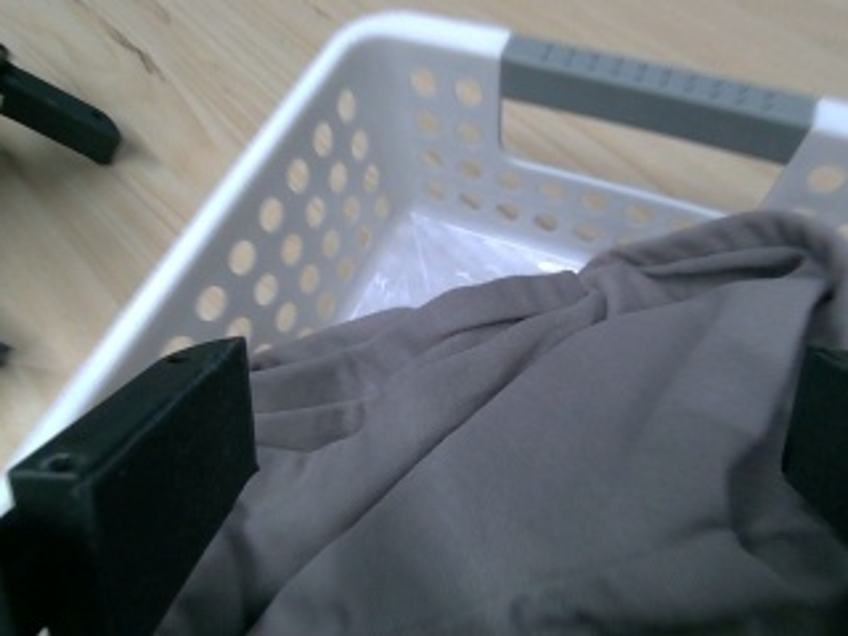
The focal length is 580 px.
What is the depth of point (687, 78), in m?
0.145
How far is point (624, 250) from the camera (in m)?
0.189
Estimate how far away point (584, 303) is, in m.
0.182
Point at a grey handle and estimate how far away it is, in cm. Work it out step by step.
Position in the image: (653, 80)
Endpoints: (502, 65), (805, 132)
Size in pixels = √((805 − 502)² + (132 − 65)²) = 310 px
True size ≈ 7.7 cm
Depth = focal length × true size ÷ size in pixels = 580 × 7.7 ÷ 310 = 14.4 cm
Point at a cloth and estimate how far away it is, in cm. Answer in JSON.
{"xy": [536, 438], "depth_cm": 14.6}
